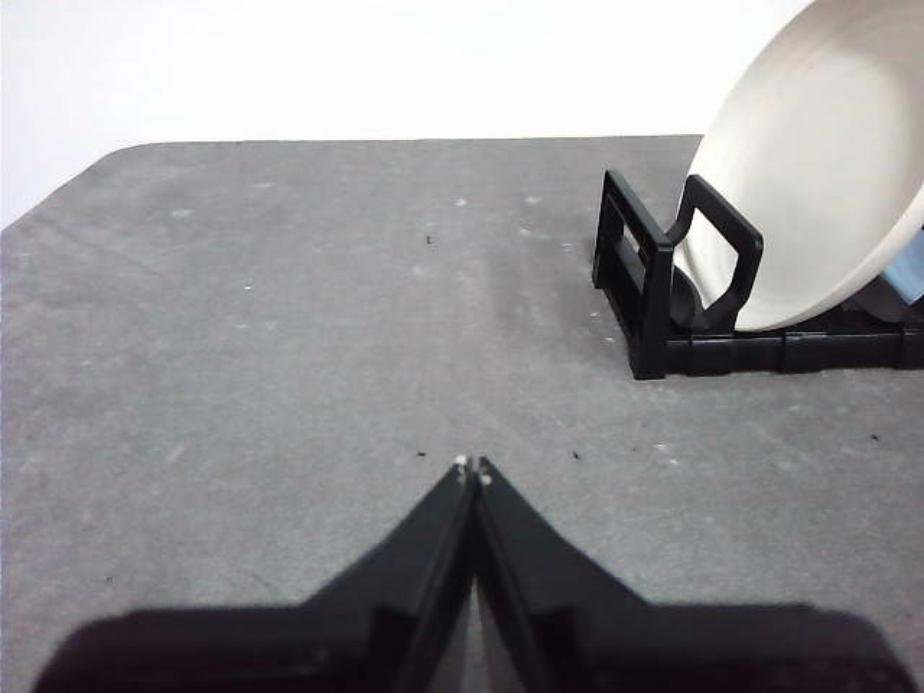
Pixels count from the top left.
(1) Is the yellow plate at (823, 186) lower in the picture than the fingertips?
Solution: no
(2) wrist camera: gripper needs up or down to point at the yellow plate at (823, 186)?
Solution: up
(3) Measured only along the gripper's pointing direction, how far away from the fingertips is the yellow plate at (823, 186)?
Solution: 25.9 centimetres
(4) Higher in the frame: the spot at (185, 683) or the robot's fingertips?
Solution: the robot's fingertips
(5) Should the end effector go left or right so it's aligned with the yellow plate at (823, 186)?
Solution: right
